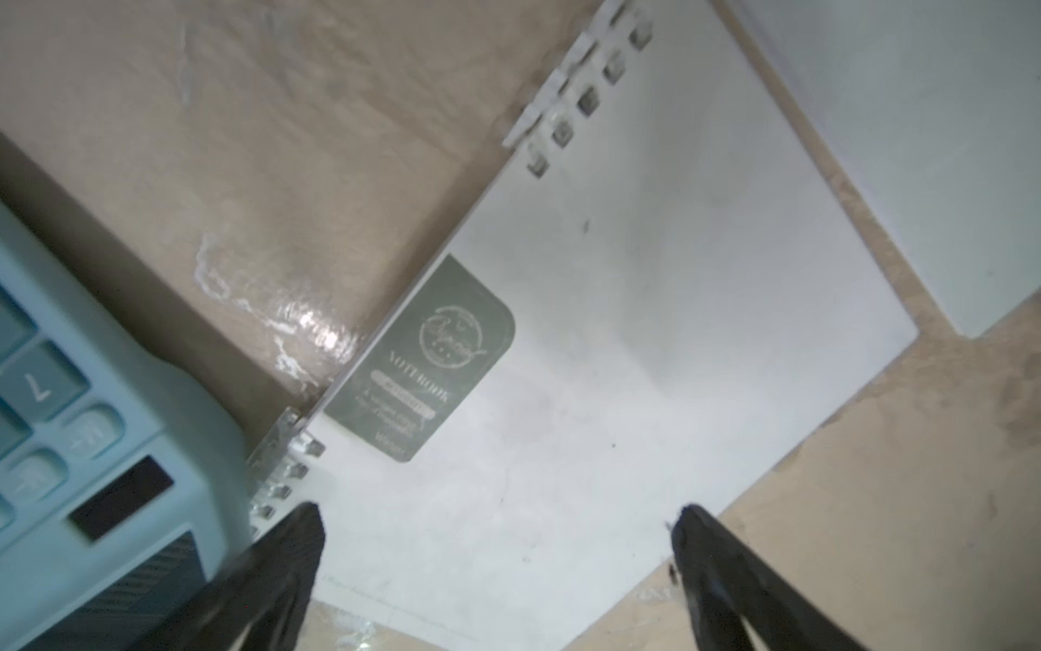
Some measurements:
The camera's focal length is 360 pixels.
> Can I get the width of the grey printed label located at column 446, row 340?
Approximately 3 centimetres.
